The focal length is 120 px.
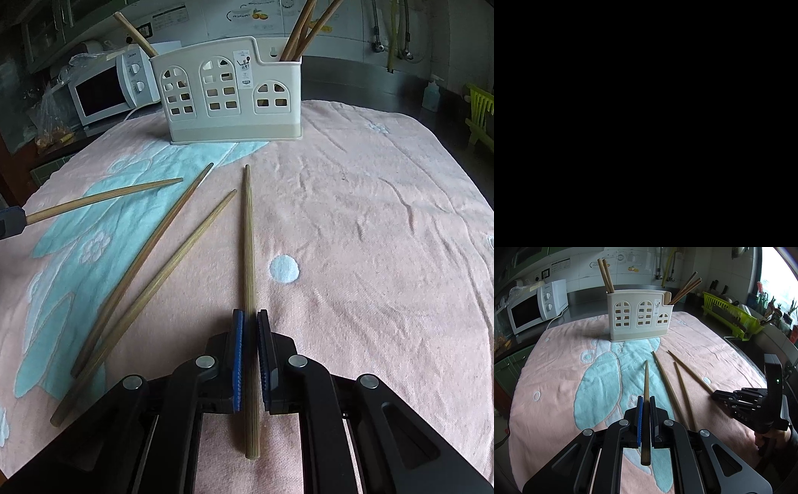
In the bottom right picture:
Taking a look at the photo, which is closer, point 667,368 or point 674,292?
point 667,368

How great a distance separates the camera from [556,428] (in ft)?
0.457

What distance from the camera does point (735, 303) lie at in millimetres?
468

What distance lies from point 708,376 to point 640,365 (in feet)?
0.566

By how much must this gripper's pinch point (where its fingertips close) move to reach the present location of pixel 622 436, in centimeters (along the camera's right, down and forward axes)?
(-1.6, 0.9, -6.4)

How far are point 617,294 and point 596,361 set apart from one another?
0.562 feet

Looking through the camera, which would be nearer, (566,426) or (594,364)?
(566,426)

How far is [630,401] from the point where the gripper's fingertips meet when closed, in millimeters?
83

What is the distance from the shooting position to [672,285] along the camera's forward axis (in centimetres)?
94.8

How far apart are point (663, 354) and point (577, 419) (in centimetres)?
25.2

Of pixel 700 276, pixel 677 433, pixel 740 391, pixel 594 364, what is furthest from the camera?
pixel 700 276

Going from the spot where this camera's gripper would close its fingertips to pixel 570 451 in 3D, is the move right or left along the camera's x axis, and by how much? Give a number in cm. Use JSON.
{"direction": "left", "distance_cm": 4.3}

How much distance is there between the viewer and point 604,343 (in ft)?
1.053

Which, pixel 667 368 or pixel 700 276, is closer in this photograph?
pixel 667 368

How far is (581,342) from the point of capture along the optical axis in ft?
1.034

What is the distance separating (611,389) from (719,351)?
0.368m

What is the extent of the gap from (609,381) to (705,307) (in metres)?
0.858

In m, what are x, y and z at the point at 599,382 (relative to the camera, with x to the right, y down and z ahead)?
(-0.097, 0.025, 0.224)

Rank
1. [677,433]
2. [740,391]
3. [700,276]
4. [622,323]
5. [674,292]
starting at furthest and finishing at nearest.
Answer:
[674,292]
[700,276]
[622,323]
[740,391]
[677,433]

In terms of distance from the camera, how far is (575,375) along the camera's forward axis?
227 mm

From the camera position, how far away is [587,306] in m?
0.666

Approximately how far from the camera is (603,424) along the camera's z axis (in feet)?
0.548

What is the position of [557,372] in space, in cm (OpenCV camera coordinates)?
(-21.8, 0.5, 22.5)

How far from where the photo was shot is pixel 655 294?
258 millimetres

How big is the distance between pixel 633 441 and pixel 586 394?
0.575 feet

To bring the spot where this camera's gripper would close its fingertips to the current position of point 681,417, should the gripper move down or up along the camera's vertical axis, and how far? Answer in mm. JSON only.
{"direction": "down", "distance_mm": 49}

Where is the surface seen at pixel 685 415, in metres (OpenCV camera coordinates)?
(0.070, 0.082, 0.193)
